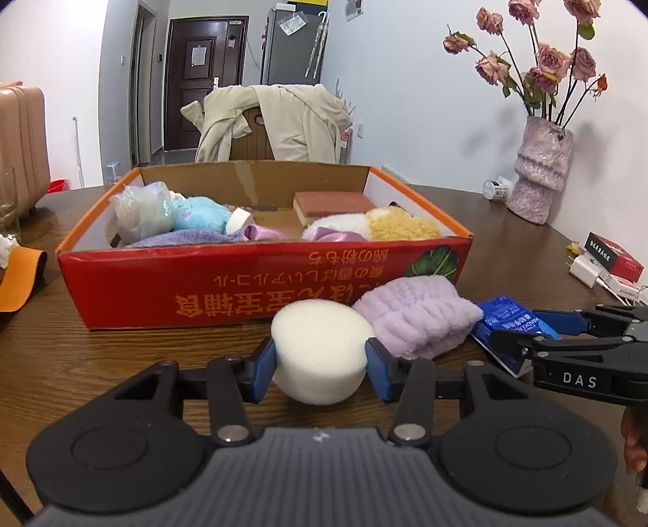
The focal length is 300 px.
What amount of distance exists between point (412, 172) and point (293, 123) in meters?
0.566

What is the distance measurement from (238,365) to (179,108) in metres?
4.743

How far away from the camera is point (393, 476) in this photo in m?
0.046

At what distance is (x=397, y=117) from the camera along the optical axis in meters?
1.290

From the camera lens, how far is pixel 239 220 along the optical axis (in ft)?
0.960

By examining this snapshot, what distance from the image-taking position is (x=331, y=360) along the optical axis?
5.24 inches

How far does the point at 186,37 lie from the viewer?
3032mm

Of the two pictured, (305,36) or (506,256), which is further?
(305,36)

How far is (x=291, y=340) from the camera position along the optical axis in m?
0.139

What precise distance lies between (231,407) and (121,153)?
10.854 ft

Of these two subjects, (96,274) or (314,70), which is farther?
(314,70)

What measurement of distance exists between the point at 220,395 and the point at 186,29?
4.897 metres

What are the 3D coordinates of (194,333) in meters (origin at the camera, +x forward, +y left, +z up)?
(0.201, 0.093, -0.046)

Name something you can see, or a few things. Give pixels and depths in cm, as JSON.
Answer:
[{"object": "box", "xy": [258, 283], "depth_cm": 19.7}, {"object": "sponge", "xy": [319, 348], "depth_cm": 13.7}]

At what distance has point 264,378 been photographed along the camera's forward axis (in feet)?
0.360

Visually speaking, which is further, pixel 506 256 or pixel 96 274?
pixel 506 256

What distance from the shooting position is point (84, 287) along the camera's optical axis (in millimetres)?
159

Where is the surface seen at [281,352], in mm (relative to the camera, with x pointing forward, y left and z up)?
(136, 19, -38)
